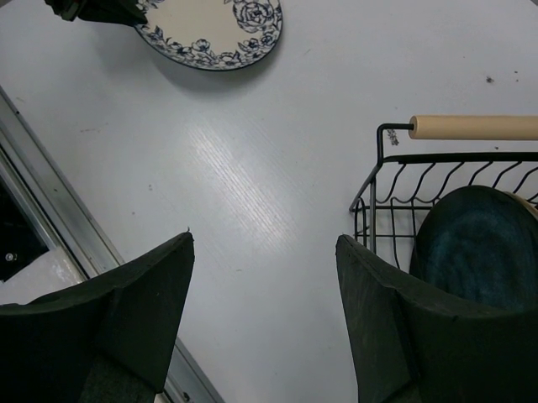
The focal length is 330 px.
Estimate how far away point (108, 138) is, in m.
0.459
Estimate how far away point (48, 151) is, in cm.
45.9
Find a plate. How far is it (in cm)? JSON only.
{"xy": [217, 35], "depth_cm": 46.6}
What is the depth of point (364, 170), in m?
0.443
